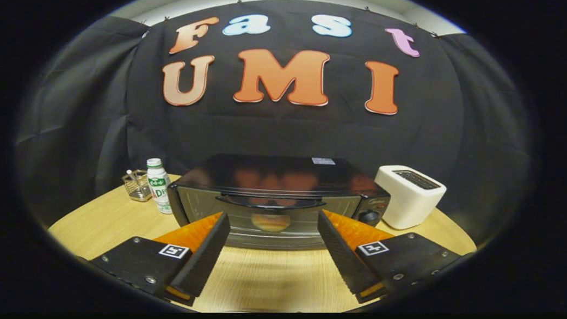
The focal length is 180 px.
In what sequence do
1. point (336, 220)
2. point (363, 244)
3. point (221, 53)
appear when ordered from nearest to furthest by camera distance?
point (363, 244) < point (336, 220) < point (221, 53)

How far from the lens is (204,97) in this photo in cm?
67.0

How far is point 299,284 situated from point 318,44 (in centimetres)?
87.5

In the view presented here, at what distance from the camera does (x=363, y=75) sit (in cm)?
62.2

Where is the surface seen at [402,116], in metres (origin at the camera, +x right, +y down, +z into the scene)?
(0.556, -0.219, 0.671)

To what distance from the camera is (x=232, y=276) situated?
24.7 cm

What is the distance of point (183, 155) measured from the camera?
2.549 ft

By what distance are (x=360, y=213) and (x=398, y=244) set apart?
0.208 m

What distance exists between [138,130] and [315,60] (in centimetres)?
96.0

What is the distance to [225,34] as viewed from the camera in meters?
0.560

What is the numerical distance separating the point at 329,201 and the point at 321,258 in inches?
6.72

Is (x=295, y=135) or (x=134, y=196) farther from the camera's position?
(x=295, y=135)

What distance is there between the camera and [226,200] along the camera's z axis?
0.803 ft

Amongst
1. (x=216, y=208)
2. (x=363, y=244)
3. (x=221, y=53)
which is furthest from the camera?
(x=221, y=53)

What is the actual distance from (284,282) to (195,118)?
763 millimetres

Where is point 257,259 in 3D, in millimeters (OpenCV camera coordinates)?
(-48, 232, 302)

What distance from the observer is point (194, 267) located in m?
0.069

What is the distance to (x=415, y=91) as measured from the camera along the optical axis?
2.035 feet

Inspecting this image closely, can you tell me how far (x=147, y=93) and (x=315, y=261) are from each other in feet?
3.347

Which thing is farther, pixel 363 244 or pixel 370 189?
pixel 370 189

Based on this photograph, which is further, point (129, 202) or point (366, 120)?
point (366, 120)

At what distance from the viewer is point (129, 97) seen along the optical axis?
2.072 ft

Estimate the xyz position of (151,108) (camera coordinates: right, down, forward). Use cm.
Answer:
(-65.7, -28.8, 67.8)
